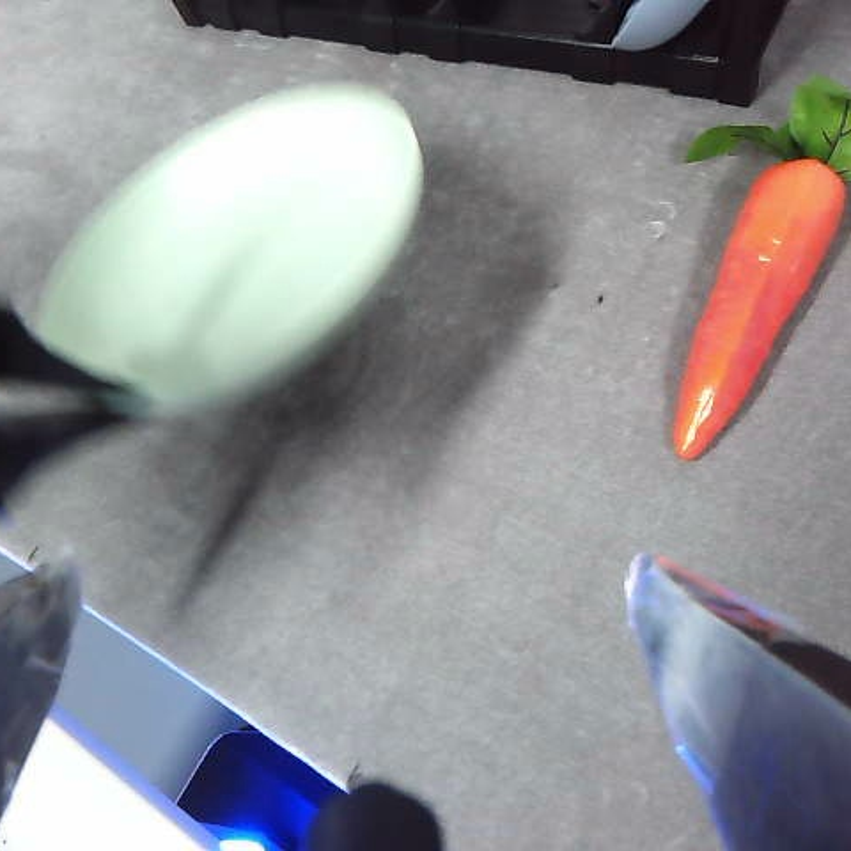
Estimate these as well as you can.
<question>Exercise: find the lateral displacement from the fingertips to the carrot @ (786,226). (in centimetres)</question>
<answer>right by 17.9</answer>
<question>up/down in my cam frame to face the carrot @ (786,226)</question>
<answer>up</answer>
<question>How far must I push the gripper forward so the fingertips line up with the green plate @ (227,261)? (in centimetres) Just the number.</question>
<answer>30.6</answer>
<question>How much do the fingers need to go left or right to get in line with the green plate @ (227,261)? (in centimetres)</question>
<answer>left by 6.9</answer>
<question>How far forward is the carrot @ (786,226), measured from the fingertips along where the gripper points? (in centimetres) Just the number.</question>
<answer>22.9</answer>
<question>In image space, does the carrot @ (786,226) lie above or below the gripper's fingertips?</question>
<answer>above</answer>
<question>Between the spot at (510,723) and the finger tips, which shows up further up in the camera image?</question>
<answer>the finger tips</answer>
